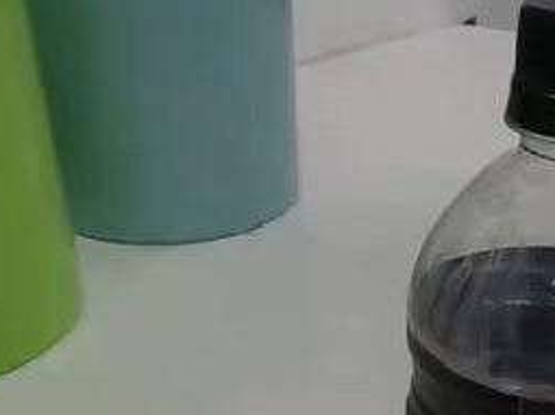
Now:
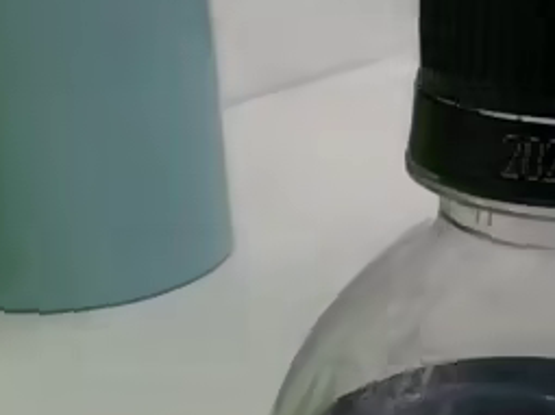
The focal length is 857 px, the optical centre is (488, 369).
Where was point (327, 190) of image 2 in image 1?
[374, 152]
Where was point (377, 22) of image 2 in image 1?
[415, 0]
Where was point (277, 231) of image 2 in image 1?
[334, 185]
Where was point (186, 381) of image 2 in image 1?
[270, 300]
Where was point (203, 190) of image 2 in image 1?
[279, 146]
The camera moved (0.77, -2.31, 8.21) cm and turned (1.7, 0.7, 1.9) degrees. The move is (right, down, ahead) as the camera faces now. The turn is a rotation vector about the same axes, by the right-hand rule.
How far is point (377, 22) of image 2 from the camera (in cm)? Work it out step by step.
In image 1: (415, 0)
Lens distortion: small
Corrected for the turn = (415, 0) rotated by (-1.7, -0.7, -1.9) degrees = (394, 32)
Parallax in x = 394 - 377 = 17 px
Pixels from centre = 394 - 488 = -94 px
Depth = (focal length * move right - pixels from centre * move ahead) / parallax = (857 * 0.77 - (-94) * 8.21) / 17 = (659.89 - (-771.74)) / 17 = 1431.63 / 17 = 84.2 cm
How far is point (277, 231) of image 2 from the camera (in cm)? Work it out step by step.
In image 1: (334, 185)
Lens distortion: small
Corrected for the turn = (334, 185) rotated by (-1.7, -0.7, -1.9) degrees = (319, 216)
Parallax in x = 319 - 277 = 42 px
Pixels from centre = 319 - 488 = -169 px
Depth = (focal length * move right - pixels from centre * move ahead) / parallax = (857 * 0.77 - (-169) * 8.21) / 42 = (659.89 - (-1387.49)) / 42 = 2047.38 / 42 = 48.7 cm
